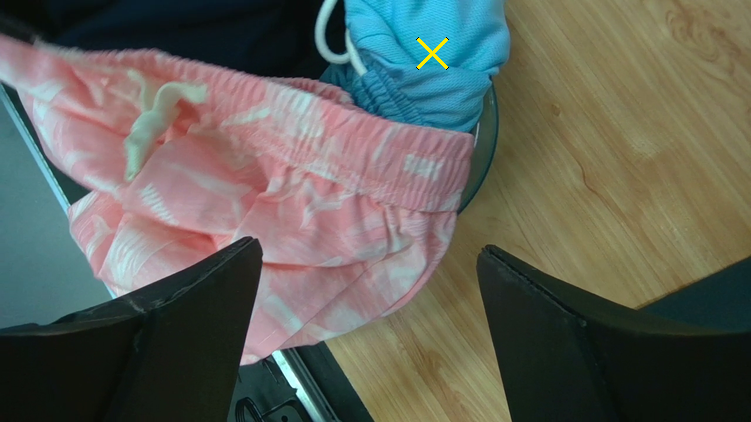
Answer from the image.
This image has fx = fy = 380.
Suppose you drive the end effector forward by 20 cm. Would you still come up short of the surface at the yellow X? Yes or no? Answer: no
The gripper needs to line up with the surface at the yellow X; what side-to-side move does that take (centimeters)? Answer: Something like 3.4 cm to the right.
